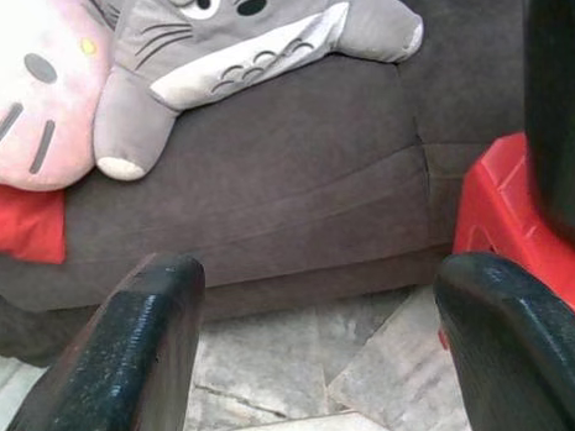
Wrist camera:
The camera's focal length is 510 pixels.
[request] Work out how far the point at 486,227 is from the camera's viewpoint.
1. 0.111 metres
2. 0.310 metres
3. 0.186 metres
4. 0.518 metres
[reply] 4
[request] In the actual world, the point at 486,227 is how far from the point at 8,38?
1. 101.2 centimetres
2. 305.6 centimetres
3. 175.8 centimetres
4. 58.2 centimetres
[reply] 4
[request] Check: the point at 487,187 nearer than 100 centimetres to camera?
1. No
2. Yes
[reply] 2
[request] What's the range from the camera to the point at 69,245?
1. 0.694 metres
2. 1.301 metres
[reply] 1
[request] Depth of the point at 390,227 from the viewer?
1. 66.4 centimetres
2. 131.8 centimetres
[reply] 1
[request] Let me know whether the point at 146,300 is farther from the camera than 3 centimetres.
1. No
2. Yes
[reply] 2
